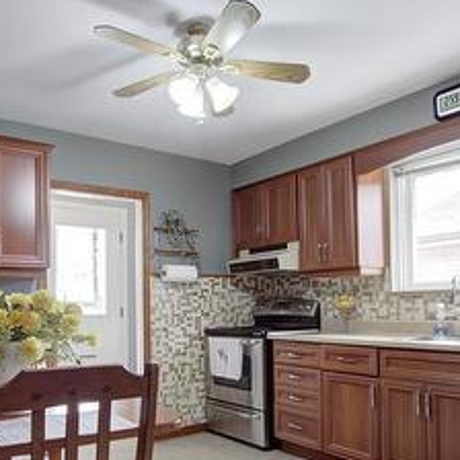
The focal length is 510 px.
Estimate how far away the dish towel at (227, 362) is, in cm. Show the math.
Edge pixels: (226, 337), (226, 379)
Actual size ≈ 35.5 cm
Size in pixels = 379 - 337 = 42 px
Depth = focal length × actual size / size in pixels = 510 × 35.5 / 42 = 431.1 cm
